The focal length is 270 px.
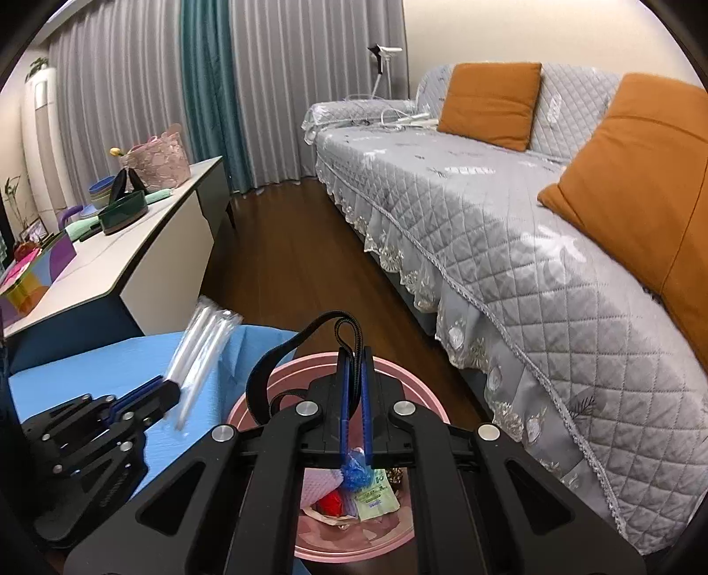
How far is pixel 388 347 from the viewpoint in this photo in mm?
683

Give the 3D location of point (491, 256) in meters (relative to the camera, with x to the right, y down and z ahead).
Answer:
(0.185, -0.046, 0.331)

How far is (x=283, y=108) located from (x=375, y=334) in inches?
70.67

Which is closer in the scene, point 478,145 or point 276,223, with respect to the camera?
point 478,145

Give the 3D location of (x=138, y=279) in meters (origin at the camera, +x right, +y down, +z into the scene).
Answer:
(-0.345, -0.018, 0.335)

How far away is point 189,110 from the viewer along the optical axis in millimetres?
1358

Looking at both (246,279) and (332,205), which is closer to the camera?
(246,279)

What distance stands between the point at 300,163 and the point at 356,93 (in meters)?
0.732

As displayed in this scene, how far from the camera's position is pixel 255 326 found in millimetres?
393

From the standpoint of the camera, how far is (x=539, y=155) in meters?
0.685

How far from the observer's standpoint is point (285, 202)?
5.340 feet

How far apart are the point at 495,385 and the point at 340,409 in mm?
374

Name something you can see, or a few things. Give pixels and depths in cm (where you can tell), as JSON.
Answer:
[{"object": "black elastic strap", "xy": [258, 381], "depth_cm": 11.5}, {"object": "pink bin", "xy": [407, 381]}, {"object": "packet", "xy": [202, 341], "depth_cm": 16.9}, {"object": "white side table", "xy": [133, 257], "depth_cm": 32.6}]

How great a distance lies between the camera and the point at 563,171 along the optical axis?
550mm

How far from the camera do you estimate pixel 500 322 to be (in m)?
0.337

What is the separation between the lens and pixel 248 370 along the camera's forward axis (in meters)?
0.345

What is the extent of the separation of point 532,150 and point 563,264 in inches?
32.55
